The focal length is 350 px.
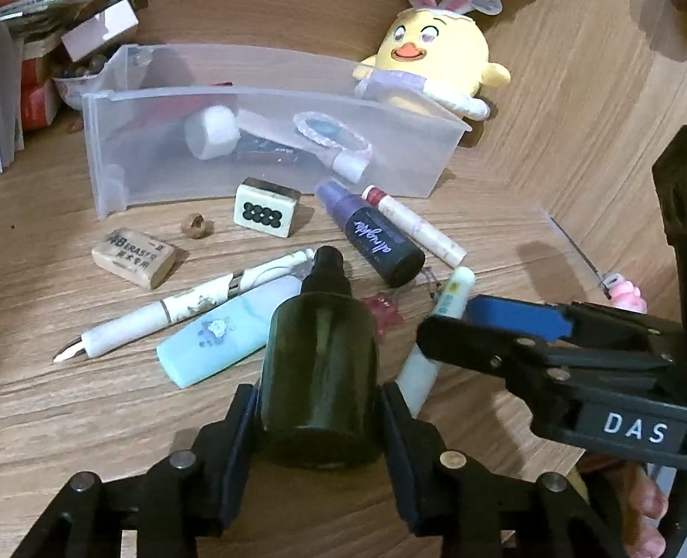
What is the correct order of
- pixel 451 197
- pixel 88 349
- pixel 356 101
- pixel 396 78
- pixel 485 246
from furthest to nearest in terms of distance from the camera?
pixel 396 78, pixel 451 197, pixel 485 246, pixel 356 101, pixel 88 349

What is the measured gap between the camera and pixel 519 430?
0.15 metres

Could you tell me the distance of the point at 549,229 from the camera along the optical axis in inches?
13.86

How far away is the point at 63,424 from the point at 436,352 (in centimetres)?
15.4

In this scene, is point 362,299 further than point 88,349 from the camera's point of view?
Yes

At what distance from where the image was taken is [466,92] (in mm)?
356

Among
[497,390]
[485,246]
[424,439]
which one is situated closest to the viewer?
[424,439]

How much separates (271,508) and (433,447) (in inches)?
2.46

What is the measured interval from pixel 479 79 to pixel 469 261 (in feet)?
0.88

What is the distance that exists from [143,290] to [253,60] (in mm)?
248

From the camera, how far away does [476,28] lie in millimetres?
336

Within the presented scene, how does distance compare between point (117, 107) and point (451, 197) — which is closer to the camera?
point (117, 107)

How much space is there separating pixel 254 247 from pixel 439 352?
11.2cm

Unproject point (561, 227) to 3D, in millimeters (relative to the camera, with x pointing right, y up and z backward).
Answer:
(269, 67, -367)

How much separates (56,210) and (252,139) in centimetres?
13.5

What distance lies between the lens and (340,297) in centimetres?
12.2

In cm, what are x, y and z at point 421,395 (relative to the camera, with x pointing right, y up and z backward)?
(3.3, -4.8, -13.7)

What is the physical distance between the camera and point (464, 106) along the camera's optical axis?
0.34m

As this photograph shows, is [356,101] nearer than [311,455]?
No

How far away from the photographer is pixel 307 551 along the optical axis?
0.299 ft

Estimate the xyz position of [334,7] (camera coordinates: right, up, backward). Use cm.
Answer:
(-0.4, 36.3, -36.1)

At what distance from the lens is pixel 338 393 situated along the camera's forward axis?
0.10 metres

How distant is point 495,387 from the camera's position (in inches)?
6.53
